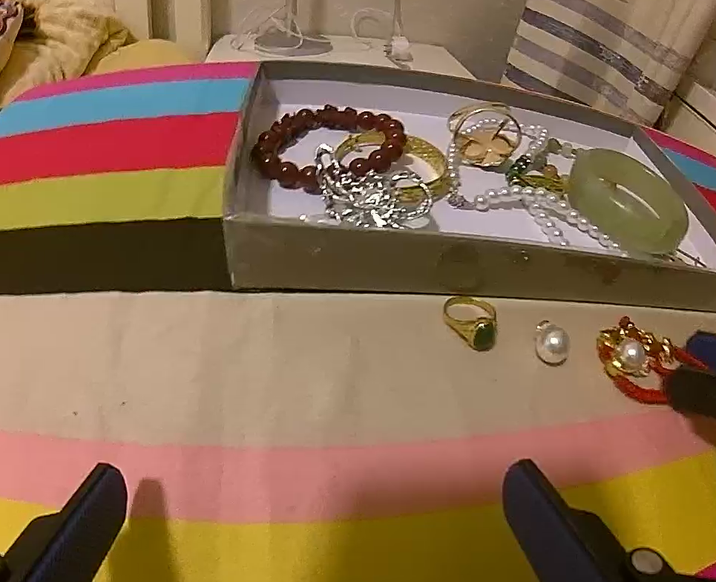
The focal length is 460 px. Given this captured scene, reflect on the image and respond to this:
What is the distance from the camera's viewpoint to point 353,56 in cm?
79.6

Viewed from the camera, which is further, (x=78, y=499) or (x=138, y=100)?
(x=138, y=100)

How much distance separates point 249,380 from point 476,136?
199 millimetres

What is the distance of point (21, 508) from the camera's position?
9.7cm

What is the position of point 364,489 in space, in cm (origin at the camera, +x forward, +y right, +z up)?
(12.2, 0.3, -5.6)

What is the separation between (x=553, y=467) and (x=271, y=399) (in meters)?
0.10

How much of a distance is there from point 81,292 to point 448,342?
142 millimetres

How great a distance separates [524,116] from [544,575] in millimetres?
297

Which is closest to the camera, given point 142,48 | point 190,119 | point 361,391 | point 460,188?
point 361,391

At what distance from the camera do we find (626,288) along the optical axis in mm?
184

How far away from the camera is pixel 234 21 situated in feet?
2.81

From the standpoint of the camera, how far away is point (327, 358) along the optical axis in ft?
0.50

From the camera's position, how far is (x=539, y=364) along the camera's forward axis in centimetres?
16.3

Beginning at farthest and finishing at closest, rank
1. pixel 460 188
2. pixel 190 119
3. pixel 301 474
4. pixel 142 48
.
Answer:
pixel 142 48 > pixel 190 119 > pixel 460 188 > pixel 301 474

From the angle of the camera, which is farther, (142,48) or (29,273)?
(142,48)

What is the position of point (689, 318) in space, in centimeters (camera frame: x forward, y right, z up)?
(20.0, 18.0, -0.9)

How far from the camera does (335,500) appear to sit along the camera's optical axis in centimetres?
11.9

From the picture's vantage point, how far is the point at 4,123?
253mm

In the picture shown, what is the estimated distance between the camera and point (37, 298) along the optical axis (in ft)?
0.49

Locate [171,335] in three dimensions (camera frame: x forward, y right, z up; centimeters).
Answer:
(14.9, -6.5, -1.5)

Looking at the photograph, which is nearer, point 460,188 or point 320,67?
point 460,188

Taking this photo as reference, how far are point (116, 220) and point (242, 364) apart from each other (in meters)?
0.10

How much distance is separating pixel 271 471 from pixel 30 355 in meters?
0.10
